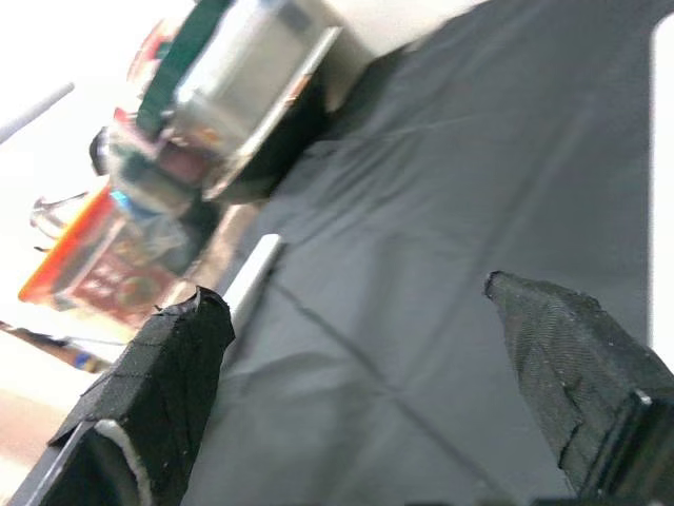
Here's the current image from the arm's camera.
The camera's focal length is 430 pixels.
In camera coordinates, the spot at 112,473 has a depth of 6.4 centimeters.
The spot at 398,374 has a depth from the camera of 29.5 centimeters.
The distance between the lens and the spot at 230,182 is 74.3 centimeters.
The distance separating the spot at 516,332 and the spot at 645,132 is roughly 23.4 centimeters.
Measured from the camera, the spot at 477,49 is 48.1 centimeters away.
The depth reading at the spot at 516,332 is 9.2 centimeters.
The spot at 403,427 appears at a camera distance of 26.6 centimeters.
